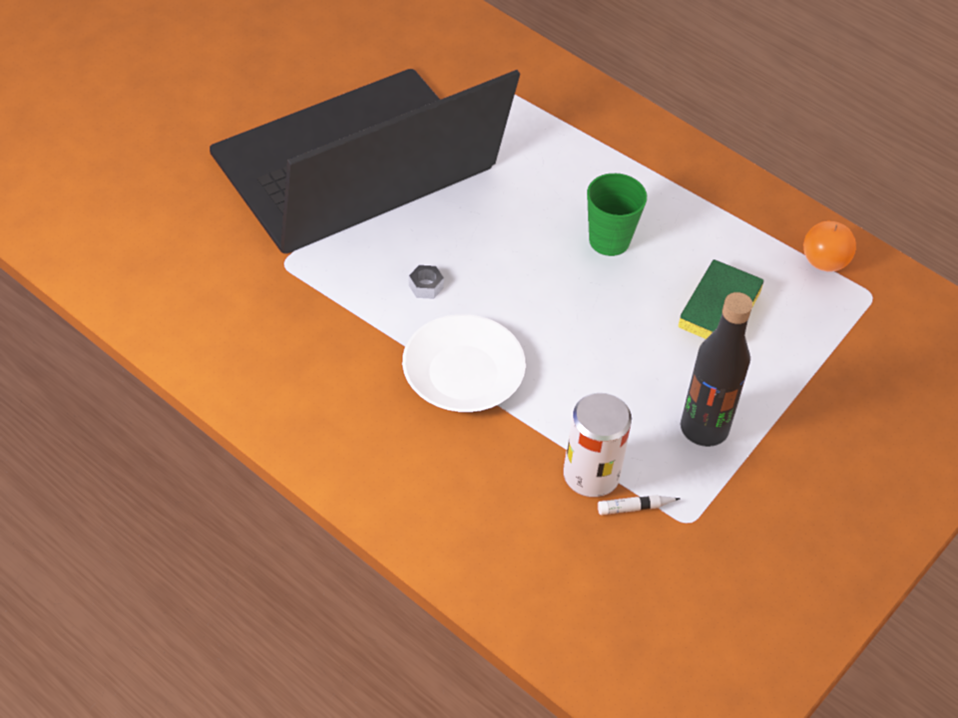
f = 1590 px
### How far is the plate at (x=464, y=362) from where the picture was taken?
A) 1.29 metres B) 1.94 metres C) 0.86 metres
B

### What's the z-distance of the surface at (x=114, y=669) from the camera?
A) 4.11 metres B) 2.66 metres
B

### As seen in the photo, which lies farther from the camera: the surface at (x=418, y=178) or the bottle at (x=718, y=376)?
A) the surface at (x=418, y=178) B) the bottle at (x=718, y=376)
A

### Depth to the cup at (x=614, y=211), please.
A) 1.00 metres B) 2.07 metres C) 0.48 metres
B

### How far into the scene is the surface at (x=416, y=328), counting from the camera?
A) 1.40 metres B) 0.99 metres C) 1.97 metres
C

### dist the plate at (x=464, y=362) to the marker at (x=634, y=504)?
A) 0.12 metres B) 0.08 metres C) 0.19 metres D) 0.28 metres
D

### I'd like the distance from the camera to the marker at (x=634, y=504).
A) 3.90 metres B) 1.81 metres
B

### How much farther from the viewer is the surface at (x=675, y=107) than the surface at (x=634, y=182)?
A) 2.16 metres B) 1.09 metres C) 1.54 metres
C

